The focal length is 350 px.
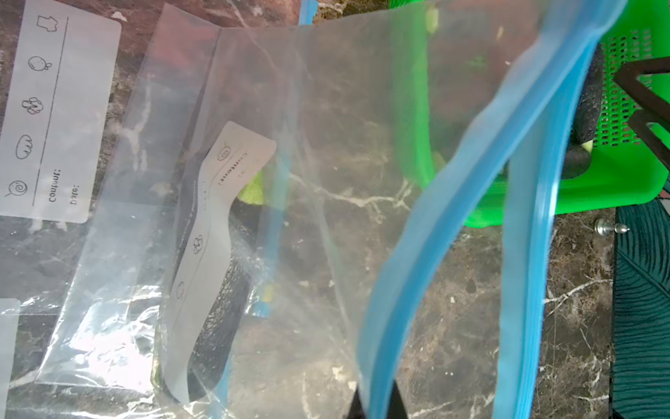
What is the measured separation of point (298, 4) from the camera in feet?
1.032

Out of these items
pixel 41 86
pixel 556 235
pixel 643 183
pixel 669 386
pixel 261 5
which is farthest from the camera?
pixel 669 386

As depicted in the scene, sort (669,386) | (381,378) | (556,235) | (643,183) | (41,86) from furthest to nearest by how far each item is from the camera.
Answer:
(669,386), (556,235), (643,183), (41,86), (381,378)

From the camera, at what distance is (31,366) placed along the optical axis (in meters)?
0.264

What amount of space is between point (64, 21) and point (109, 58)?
3.2 centimetres

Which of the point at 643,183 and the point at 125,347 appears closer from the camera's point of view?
the point at 125,347

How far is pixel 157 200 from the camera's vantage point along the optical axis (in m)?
0.284

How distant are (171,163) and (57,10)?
0.385 feet

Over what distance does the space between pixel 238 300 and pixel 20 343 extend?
0.136 m

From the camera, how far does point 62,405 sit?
0.887 ft

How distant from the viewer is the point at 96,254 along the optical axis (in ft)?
0.896

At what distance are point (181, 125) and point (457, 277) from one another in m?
0.309

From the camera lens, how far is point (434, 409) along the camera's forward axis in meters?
0.381

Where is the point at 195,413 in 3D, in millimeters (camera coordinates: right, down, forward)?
(-109, 152, 299)

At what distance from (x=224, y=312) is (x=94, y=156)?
14.3 centimetres

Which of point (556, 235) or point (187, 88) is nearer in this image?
point (187, 88)

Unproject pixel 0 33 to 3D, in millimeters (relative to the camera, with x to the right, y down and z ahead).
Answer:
(-215, -108, 251)

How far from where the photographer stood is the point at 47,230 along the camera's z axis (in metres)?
0.264

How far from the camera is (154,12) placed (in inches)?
10.96

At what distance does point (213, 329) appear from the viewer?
0.969 feet

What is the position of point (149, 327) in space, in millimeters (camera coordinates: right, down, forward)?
(-138, 83, 286)

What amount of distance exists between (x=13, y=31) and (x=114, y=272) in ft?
0.534

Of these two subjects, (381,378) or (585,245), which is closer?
(381,378)
